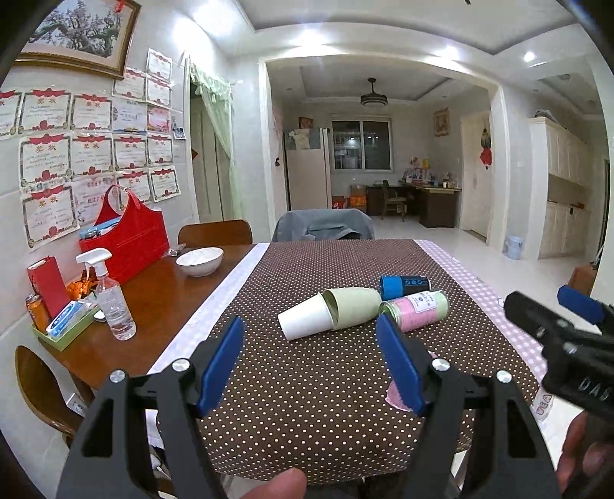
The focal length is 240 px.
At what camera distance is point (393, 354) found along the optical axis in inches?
3.56

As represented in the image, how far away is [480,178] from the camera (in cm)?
303.9

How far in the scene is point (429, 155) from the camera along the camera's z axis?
4.38 metres

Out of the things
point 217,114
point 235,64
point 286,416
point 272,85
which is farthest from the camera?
point 272,85

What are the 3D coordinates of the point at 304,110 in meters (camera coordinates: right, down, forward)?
(-0.073, -3.086, 4.308)

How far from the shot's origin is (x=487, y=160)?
2.74 meters

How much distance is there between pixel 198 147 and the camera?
2113mm

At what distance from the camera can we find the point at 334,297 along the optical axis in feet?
1.33

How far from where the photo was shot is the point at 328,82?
10.667 feet

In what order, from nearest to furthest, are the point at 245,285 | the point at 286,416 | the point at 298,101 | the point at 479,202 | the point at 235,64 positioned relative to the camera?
the point at 286,416 → the point at 245,285 → the point at 235,64 → the point at 479,202 → the point at 298,101

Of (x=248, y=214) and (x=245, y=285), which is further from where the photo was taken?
(x=248, y=214)

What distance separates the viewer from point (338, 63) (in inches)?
83.74

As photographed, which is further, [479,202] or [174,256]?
[479,202]

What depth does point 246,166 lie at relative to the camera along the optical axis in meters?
2.34

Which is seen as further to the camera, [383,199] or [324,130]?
[383,199]

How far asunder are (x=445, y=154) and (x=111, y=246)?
16.405 ft

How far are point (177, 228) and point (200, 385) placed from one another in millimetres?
1543

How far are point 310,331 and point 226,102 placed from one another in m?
2.48

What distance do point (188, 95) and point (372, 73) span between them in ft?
9.72

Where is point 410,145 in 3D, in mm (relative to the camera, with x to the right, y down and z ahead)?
(2281, -2507, 4530)

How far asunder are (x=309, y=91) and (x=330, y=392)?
474.0 centimetres

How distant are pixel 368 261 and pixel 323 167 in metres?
3.38

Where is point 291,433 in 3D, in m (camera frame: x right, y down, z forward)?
(-0.020, 0.218, 0.231)
